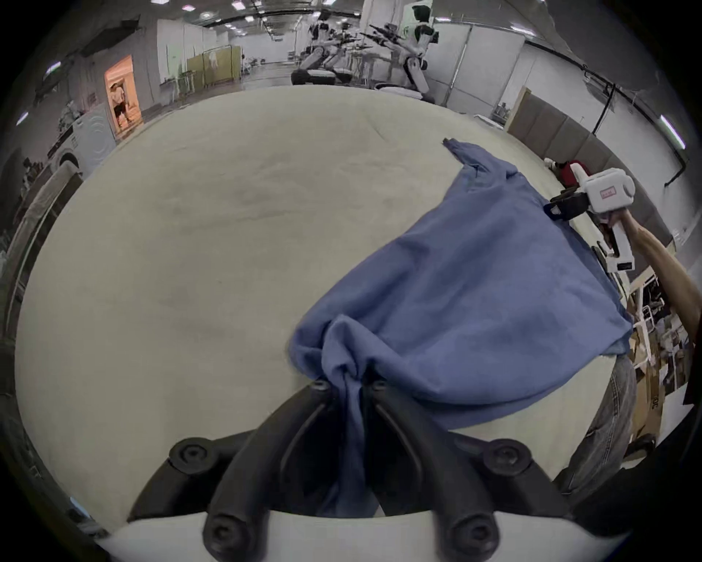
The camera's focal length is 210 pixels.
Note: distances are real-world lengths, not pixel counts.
So how far is the point at <241, 120> from the point at <473, 159>? -> Close to 43.7 cm.
Assess if the point at <377, 302> is at a larger distance from the camera than the point at <275, 283>. Reply YES or NO. -> YES
Who's farther from the camera here, the point at <241, 120> or the point at <207, 430>? -> The point at <241, 120>, it's more distant.
Depth of the point at <473, 159> from the viewer? -> Close to 27.6 cm.
Need the farther of the point at <438, 216> and the point at <365, 247> from the camera. -> The point at <438, 216> is further away.
